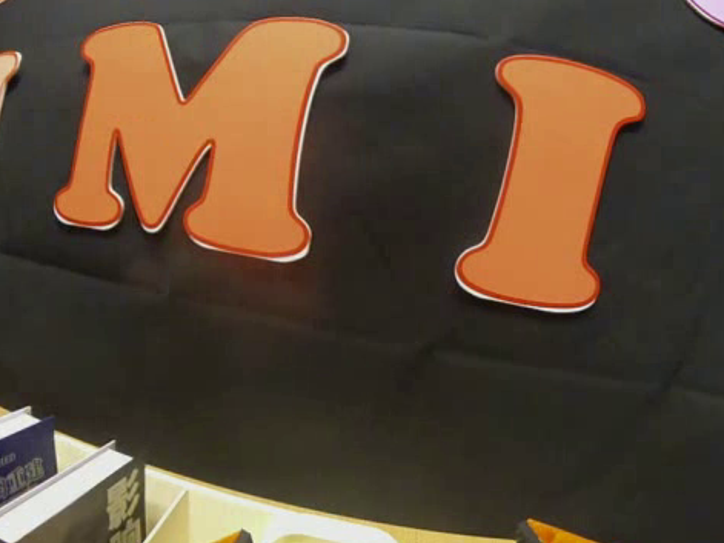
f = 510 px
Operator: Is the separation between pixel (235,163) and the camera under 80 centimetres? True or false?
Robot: true
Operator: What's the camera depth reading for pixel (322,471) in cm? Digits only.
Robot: 58.7
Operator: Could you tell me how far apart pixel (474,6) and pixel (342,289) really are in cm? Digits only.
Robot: 38.7
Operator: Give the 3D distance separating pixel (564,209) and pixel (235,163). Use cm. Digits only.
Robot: 34.9
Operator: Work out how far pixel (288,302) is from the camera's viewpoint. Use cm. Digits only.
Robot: 54.2
